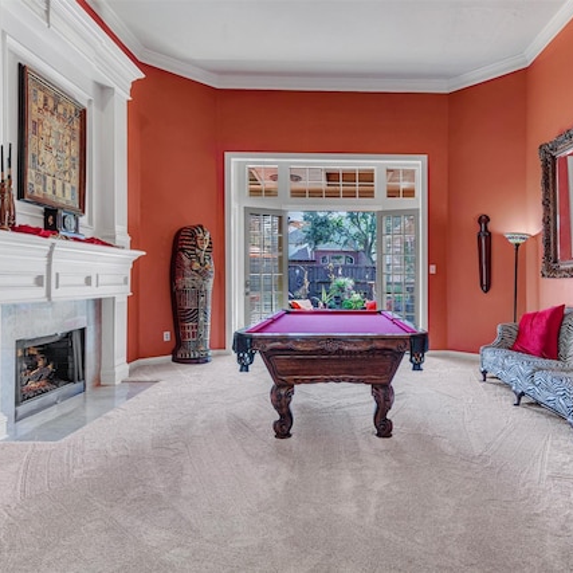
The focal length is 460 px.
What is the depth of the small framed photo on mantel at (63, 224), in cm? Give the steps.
Opposite edges: (43, 220), (79, 225)
True size ≈ 31.5 cm
Apparent size = √((79 − 43)² + (225 − 220)²) = 36 px
Distance from the camera = focal length × true size ÷ apparent size = 460 × 31.5 ÷ 36 = 402.5 cm
